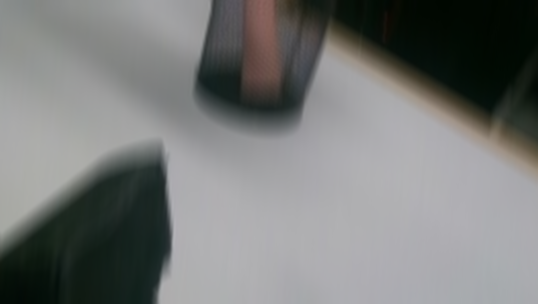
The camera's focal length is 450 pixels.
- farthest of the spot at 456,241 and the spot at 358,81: The spot at 358,81
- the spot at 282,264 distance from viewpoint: 8.5 inches
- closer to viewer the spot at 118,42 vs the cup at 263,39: The cup at 263,39
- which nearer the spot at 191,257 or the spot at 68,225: The spot at 68,225
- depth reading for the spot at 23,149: 9.2 inches
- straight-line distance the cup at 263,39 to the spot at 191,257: 5.6 inches
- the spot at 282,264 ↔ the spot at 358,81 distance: 10.4 inches
